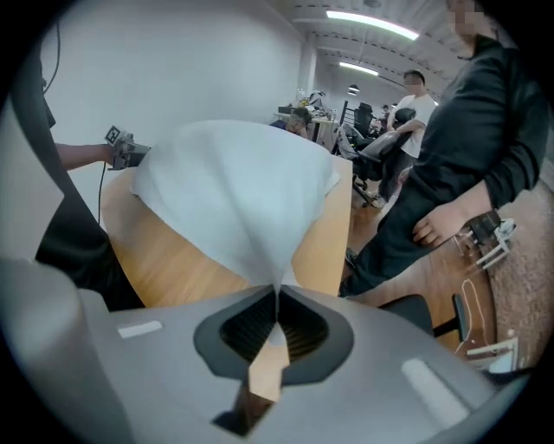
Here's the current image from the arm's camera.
Q: Please tell me the depth of the spot at [201, 277] as seen from the camera.
A: 24.6 cm.
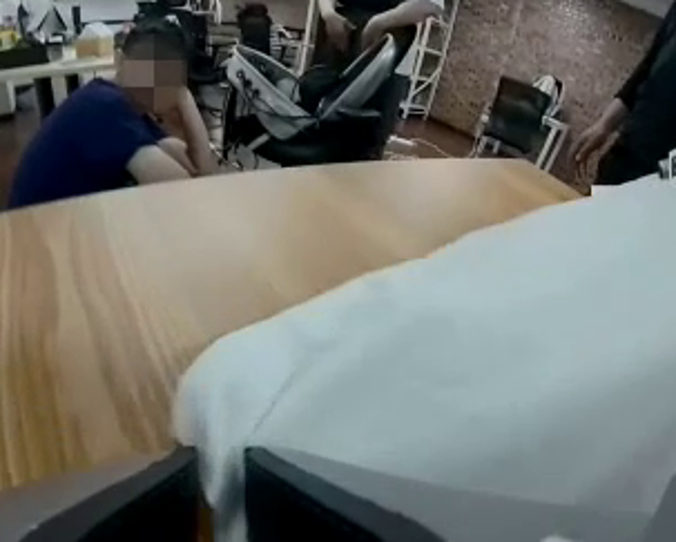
Q: Please tell me the depth of the spot at [253, 54] as seen from the camera.
A: 133.0 cm.
